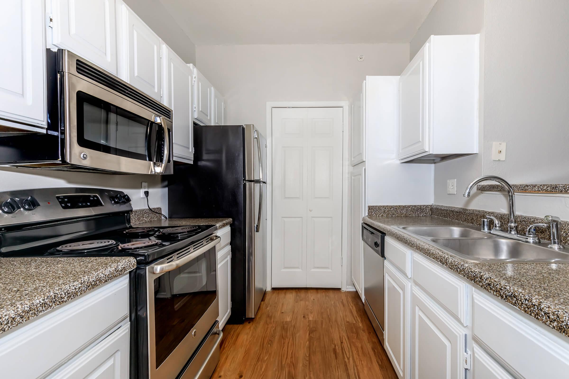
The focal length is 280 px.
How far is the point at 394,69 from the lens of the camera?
302 cm

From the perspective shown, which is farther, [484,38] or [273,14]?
[273,14]

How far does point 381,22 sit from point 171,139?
88.1 inches

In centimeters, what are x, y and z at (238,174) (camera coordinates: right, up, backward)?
(-36, 12, -222)

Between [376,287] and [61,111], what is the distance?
203 centimetres

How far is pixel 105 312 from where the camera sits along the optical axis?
0.89m

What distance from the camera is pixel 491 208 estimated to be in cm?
165

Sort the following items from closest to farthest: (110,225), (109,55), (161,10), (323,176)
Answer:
(109,55), (110,225), (161,10), (323,176)

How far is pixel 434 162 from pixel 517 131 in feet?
2.39

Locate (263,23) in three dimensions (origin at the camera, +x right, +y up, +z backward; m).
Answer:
(-0.20, 1.58, -2.63)

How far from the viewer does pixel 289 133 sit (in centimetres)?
309

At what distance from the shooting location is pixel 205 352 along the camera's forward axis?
1555 millimetres

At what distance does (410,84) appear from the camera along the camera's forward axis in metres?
2.07

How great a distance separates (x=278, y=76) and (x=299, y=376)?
2.77 metres

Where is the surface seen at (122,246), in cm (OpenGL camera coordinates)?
(-66, -23, -113)

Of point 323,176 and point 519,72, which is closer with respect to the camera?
point 519,72

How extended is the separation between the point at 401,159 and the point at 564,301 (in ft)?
5.92

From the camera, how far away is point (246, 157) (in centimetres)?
225

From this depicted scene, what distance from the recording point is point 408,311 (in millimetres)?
1389

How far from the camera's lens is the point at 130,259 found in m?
1.00

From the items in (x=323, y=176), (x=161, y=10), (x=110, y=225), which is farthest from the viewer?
(x=323, y=176)

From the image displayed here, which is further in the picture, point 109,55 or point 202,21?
point 202,21

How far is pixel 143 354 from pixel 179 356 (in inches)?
11.4
